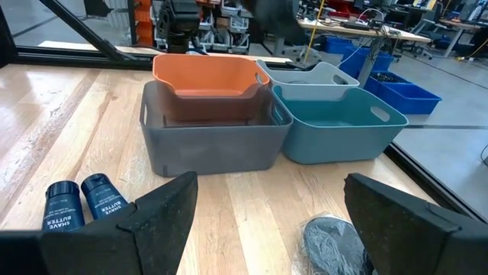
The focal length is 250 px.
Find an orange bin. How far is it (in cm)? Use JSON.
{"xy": [212, 87], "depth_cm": 54.3}
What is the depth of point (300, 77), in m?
0.58
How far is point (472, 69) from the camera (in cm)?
454.6
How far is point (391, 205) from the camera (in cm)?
7.5
